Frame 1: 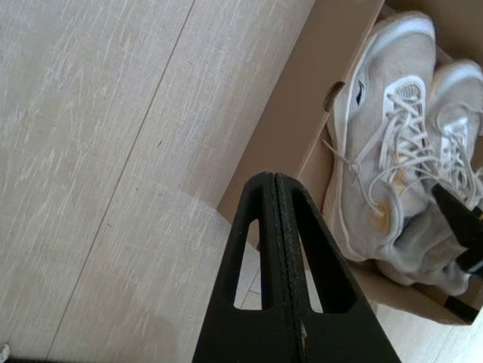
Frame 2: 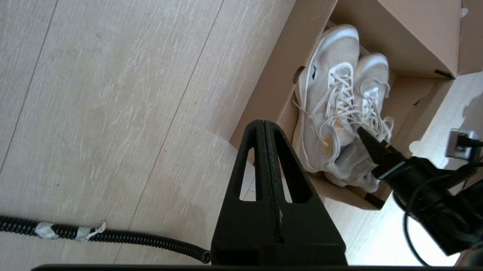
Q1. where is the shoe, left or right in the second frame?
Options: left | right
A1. right

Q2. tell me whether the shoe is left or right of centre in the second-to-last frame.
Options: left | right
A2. right

